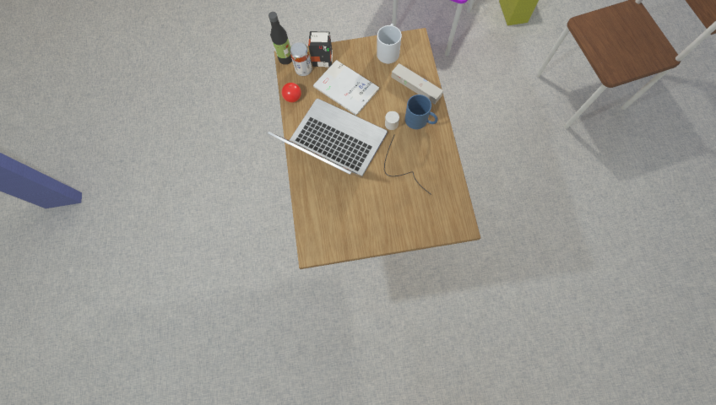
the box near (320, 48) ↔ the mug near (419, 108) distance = 43 cm
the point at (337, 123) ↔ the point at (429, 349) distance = 126 cm
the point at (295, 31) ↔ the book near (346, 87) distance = 139 cm
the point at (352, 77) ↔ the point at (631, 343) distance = 190 cm
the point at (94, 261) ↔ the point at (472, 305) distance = 208 cm
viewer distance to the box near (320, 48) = 150 cm
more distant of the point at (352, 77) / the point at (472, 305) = the point at (472, 305)
